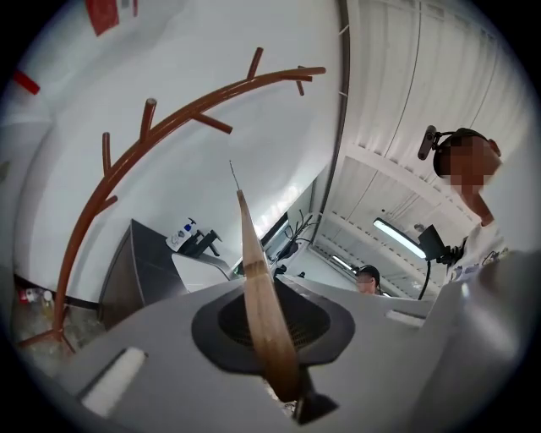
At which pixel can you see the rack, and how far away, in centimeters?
(170, 128), 18.7 centimeters

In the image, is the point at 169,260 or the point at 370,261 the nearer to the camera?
the point at 169,260

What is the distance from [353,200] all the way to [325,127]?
1666 mm

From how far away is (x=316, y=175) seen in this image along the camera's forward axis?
1640 millimetres

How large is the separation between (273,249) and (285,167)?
2.044m

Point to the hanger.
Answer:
(258,297)

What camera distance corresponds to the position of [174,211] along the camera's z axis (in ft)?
1.719

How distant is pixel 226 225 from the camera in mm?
862

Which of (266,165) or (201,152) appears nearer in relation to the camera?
(201,152)

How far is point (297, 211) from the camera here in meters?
2.522

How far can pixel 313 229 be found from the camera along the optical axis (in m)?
4.134

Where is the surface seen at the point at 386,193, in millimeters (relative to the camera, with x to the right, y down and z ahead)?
(1831, -345, 1572)

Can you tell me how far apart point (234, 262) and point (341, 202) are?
244.5 centimetres

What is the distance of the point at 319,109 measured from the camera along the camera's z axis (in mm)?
882

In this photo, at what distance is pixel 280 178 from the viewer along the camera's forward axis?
3.406 ft

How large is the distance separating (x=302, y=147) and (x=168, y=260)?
1.199 meters

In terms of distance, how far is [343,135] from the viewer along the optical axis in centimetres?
131.4

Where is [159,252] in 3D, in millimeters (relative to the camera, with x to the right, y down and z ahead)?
(-436, 147, 404)

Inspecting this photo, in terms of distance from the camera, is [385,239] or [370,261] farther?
[370,261]
